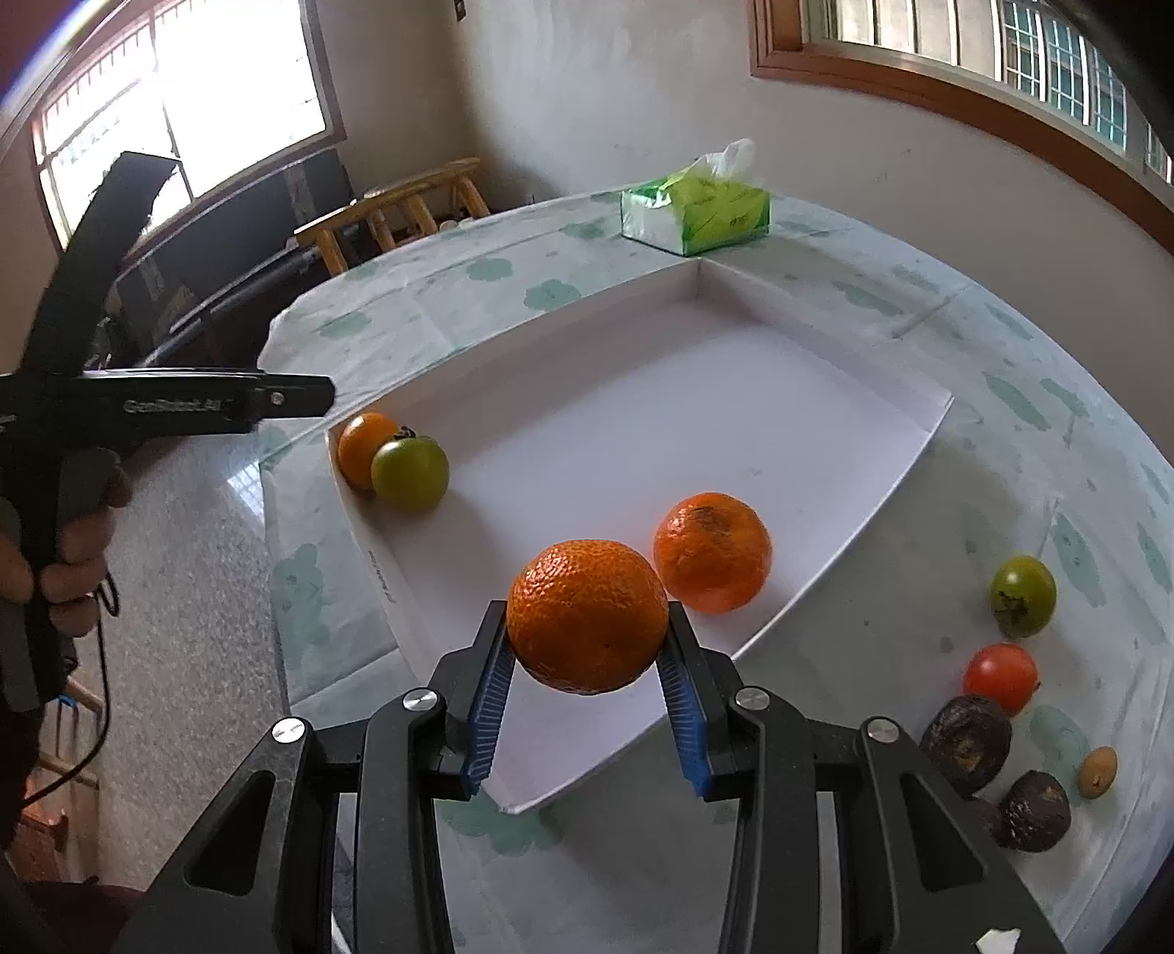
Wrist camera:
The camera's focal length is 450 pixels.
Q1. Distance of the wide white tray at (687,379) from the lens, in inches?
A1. approx. 9.7 in

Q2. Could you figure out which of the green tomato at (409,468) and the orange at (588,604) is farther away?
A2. the green tomato

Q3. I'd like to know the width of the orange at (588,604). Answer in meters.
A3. approx. 0.038 m

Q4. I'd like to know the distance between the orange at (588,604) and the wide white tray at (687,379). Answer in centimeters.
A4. approx. 18.4 cm

